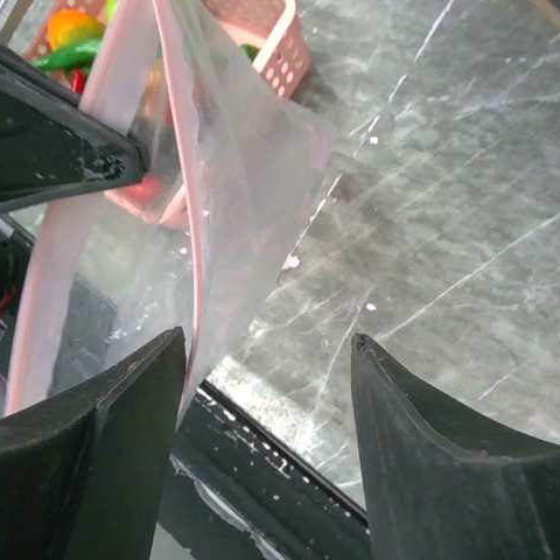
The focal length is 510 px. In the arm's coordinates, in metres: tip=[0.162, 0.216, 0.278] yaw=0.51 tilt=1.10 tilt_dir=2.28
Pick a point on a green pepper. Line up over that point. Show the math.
Green pepper: pixel (74, 57)
Where the gripper would land: (402, 362)
Offset right in the image ~ -0.279 m
Offset up in the image ~ 0.280 m
Image right, in the arm's axes = (cos(yaw), sin(yaw)) = (cos(0.51), sin(0.51)) = (0.873, 0.488)
Image up, in the arm's axes = (-sin(yaw), cos(yaw)) = (-0.488, 0.873)
Move = offset right * image right + offset up * image up = -0.279 * (0.873, 0.488) + 0.280 * (-0.488, 0.873) = (-0.380, 0.108) m
Goal = tip + move = (0.162, 0.216) + (-0.380, 0.108) = (-0.218, 0.324) m
Distance to move = sqrt((-0.380)**2 + 0.108**2) = 0.395 m
Lined up to begin with (within 0.02 m)? 0.395 >= 0.02, so no
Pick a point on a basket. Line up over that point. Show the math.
Basket: pixel (277, 41)
Where the gripper would land: (402, 362)
Offset right in the image ~ -0.071 m
Offset up in the image ~ 0.238 m
Image right, in the arm's axes = (cos(yaw), sin(yaw)) = (cos(0.51), sin(0.51)) = (0.873, 0.488)
Image up, in the arm's axes = (-sin(yaw), cos(yaw)) = (-0.488, 0.873)
Move = offset right * image right + offset up * image up = -0.071 * (0.873, 0.488) + 0.238 * (-0.488, 0.873) = (-0.178, 0.173) m
Goal = tip + move = (0.162, 0.216) + (-0.178, 0.173) = (-0.016, 0.389) m
Distance to move = sqrt((-0.178)**2 + 0.173**2) = 0.248 m
Lined up to begin with (within 0.02 m)? 0.248 >= 0.02, so no
